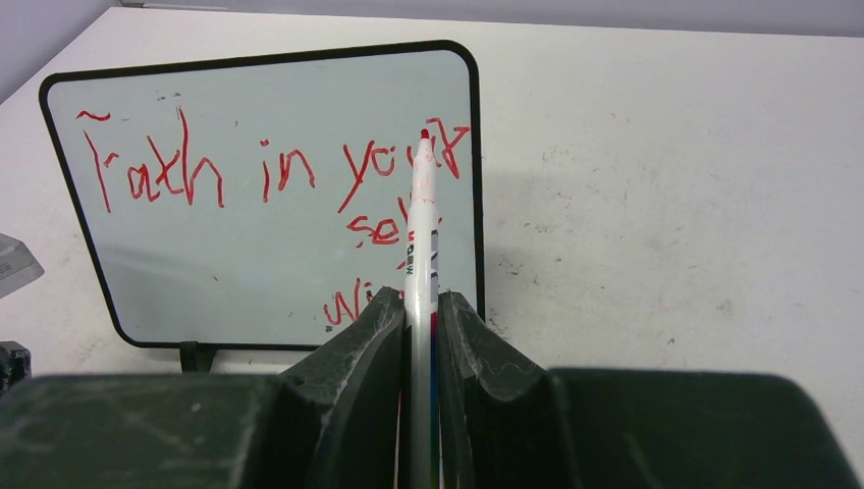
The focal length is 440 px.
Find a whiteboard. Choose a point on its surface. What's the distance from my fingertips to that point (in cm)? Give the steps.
Where the fingertips would meet: pixel (419, 298), depth ≈ 14.9 cm
Whiteboard: pixel (235, 158), depth ≈ 29.8 cm
Forward = object depth − fingertip depth = 29.8 − 14.9 = 14.9 cm
Right of the fingertips ≈ -12.7 cm
Down from the fingertips ≈ -7.6 cm
Total distance = √(forward² + right² + down²) = √(14.9² + (-12.7)² + (-7.6)²) = 21.0 cm
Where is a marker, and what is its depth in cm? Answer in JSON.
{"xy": [421, 260], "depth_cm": 13.4}
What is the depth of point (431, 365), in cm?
11.6
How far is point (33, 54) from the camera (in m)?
0.670
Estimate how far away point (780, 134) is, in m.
0.436
